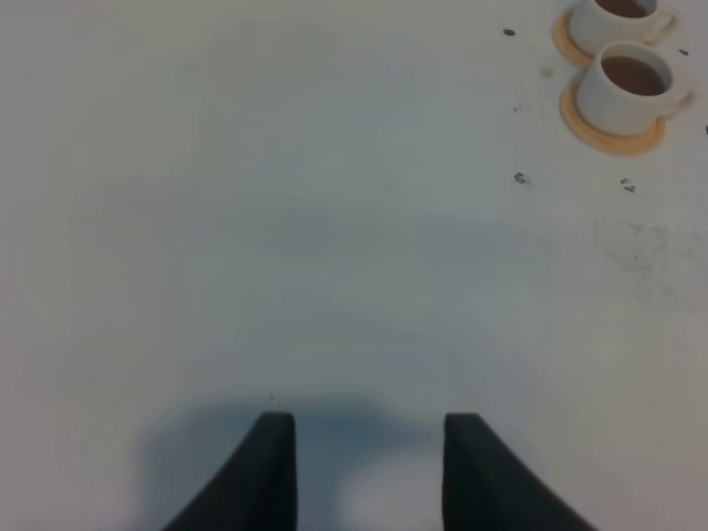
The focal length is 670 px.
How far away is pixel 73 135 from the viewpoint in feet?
1.362

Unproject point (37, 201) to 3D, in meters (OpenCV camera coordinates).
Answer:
(-0.184, -0.039, 0.386)

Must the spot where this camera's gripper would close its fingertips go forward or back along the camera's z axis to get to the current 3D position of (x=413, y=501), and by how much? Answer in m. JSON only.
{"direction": "forward", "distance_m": 0.190}

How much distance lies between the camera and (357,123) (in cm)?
44.6

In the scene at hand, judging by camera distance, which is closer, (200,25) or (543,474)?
(543,474)

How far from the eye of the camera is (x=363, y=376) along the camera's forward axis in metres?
0.346

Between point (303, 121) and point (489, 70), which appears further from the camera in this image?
point (489, 70)

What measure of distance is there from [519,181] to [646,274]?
95mm

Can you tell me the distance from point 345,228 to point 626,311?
0.168 metres

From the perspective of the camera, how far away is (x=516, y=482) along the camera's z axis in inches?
3.69

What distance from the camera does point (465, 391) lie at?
0.347 meters

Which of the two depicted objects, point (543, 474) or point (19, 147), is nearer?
point (543, 474)

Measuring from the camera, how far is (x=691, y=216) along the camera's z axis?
1.410 ft

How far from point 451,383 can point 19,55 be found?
1.158 feet

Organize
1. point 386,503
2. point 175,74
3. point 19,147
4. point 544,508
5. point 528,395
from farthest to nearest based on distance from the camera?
point 175,74, point 19,147, point 528,395, point 386,503, point 544,508

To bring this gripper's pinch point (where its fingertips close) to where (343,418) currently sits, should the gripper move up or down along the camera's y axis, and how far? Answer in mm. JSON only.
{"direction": "down", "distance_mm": 44}

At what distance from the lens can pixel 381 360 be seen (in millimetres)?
353

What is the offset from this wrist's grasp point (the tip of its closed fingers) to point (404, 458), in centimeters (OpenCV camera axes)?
(1.8, 6.1, 20.1)

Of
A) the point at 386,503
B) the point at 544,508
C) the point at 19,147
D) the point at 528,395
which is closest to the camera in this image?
the point at 544,508

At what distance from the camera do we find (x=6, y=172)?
396mm

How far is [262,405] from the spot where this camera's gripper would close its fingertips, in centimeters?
21.9

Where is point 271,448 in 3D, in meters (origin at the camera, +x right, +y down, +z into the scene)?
(-0.014, 0.027, 0.103)

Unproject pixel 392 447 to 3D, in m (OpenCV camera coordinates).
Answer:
(0.016, 0.086, 0.327)

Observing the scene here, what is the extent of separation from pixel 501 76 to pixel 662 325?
0.690 feet

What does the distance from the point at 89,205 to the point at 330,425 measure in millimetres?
190

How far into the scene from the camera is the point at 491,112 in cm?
46.4

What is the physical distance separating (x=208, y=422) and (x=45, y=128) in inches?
8.63
